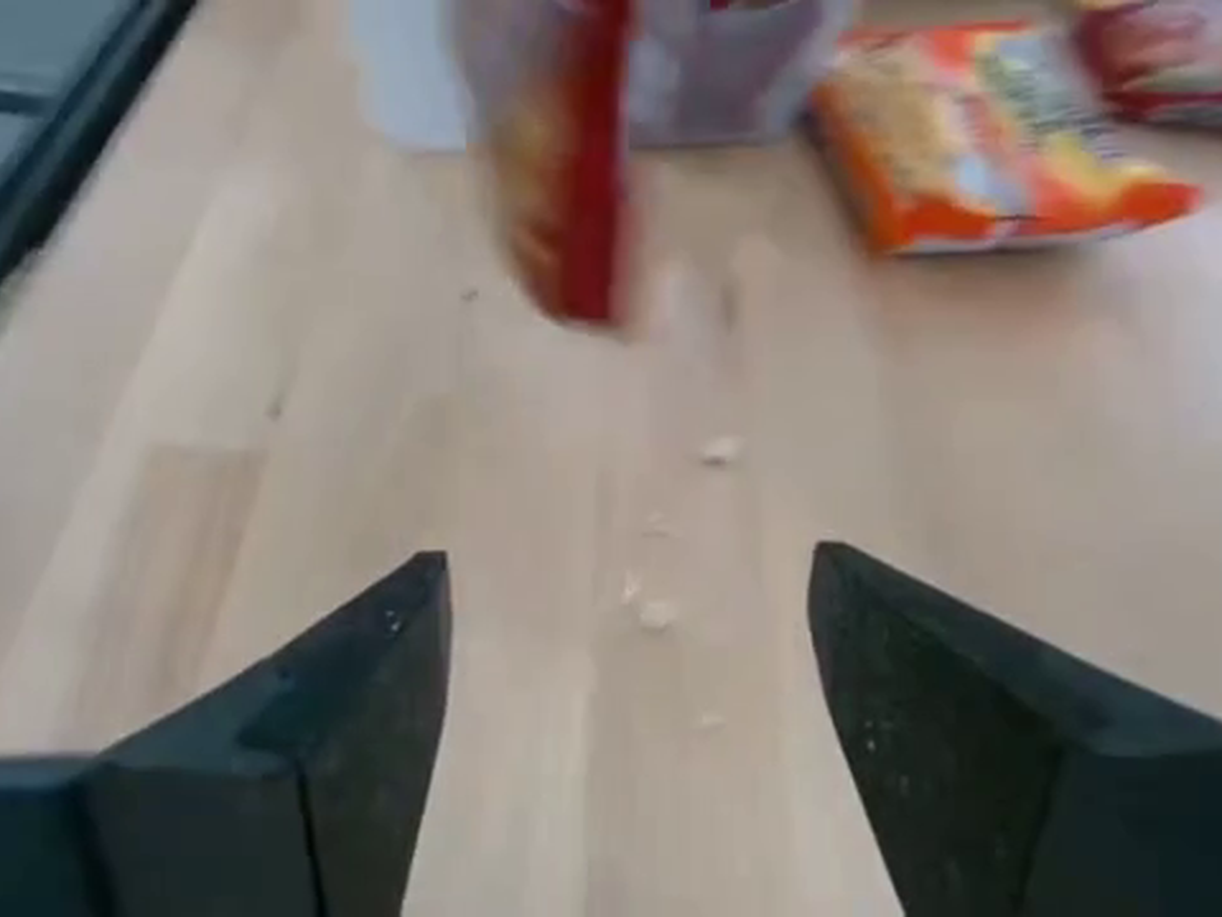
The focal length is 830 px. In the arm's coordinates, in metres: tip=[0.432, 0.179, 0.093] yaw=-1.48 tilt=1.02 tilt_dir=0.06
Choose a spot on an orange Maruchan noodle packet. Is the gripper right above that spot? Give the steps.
Orange Maruchan noodle packet: at (981, 161)
Going straight down, the gripper lands at: (573, 801)
Offset right in the picture ≈ 0.149 m
Offset up in the picture ≈ 0.218 m
Picture right, in the arm's axes = (cos(yaw), sin(yaw)) = (cos(-1.48), sin(-1.48)) = (0.091, -0.996)
Picture up, in the arm's axes = (-sin(yaw), cos(yaw)) = (0.996, 0.091)
Move = offset right × picture right + offset up × picture up = 0.149 × (0.091, -0.996) + 0.218 × (0.996, 0.091) = (0.231, -0.129) m
Target = tip + move = (0.432, 0.179) + (0.231, -0.129) = (0.663, 0.050) m
Length of the move = √(0.231² + (-0.129)²) = 0.265 m
Lined up (within 0.02 m)? 0.265 ≥ 0.02, so no
